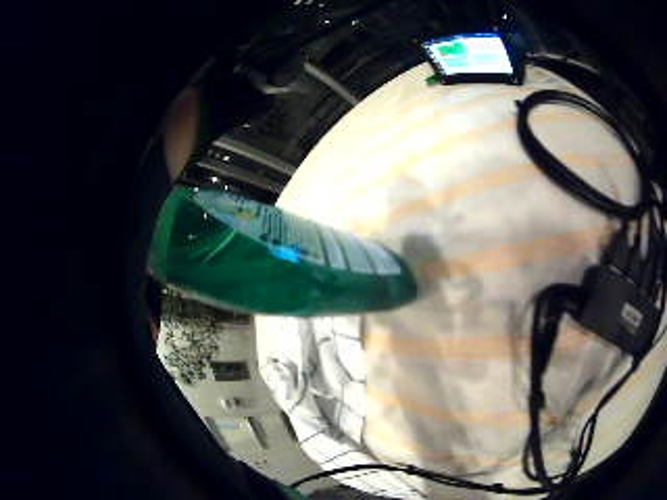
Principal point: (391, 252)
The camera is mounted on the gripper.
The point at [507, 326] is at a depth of 9 cm.
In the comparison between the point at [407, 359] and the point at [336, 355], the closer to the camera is the point at [407, 359].
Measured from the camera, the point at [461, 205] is 13 cm away.
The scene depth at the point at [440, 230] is 14 cm.
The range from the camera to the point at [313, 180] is 32 cm.
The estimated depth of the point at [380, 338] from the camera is 15 cm.
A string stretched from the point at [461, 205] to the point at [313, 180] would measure 32 cm.
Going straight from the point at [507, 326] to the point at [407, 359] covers 9 cm.
